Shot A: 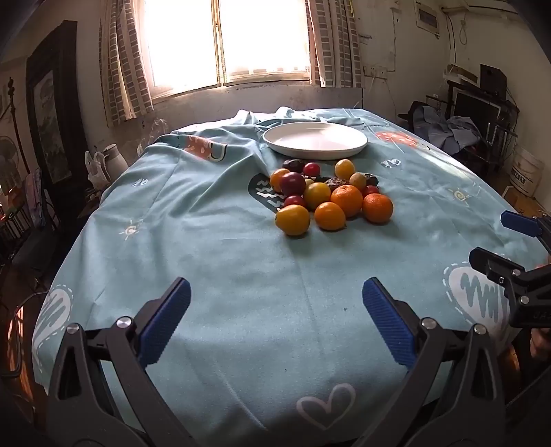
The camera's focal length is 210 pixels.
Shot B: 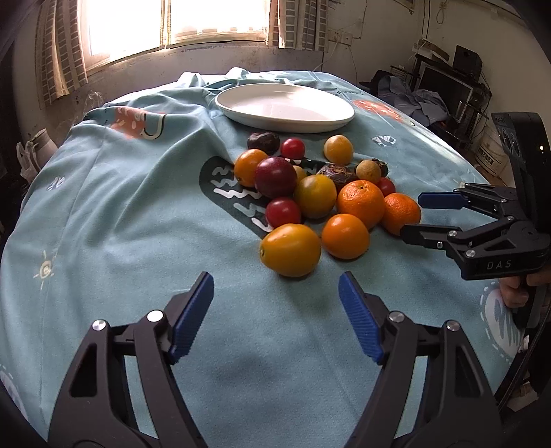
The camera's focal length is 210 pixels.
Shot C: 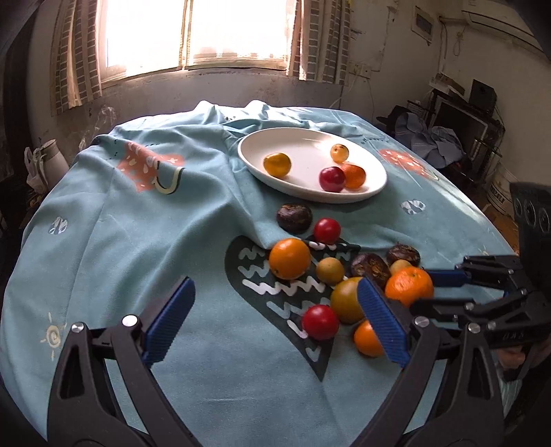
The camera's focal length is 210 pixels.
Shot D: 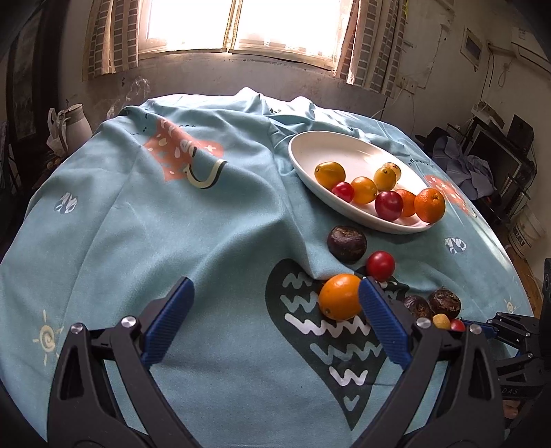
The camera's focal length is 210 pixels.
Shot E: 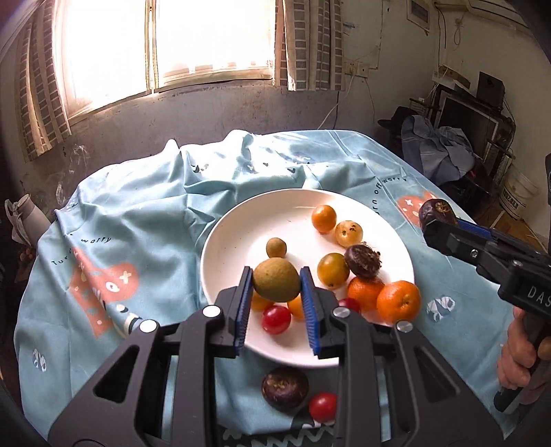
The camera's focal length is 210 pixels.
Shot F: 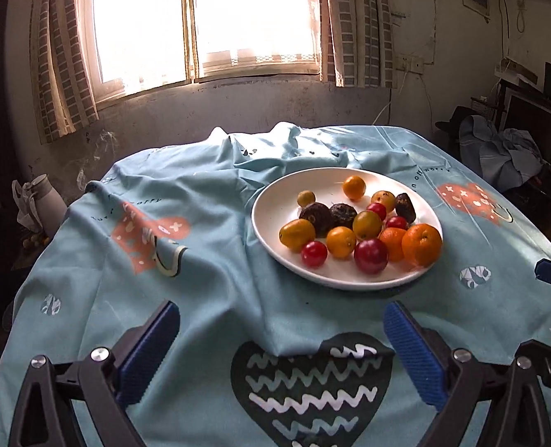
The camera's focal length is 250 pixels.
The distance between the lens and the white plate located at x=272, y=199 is 36.8 centimetres.
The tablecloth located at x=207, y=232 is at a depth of 33.3 centimetres.
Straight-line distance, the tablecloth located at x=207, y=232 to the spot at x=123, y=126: 97.1 centimetres.
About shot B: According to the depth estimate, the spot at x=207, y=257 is 15.9 centimetres from the camera.
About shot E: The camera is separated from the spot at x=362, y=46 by 79.8 centimetres.
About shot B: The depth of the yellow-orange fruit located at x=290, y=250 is 13.5 centimetres.
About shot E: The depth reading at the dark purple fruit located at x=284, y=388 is 13.8 centimetres.
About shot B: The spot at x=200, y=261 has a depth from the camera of 15.5 centimetres.
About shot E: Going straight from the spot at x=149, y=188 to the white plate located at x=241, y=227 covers 25.1 centimetres.
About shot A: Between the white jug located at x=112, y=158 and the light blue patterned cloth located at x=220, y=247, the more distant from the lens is the white jug.
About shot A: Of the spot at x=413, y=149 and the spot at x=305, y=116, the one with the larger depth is the spot at x=305, y=116.
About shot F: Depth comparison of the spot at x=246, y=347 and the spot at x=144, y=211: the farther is the spot at x=144, y=211.
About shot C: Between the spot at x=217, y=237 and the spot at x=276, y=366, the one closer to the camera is the spot at x=276, y=366.
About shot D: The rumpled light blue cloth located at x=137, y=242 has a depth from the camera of 16.6 centimetres.
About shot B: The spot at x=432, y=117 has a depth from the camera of 78.2 centimetres.
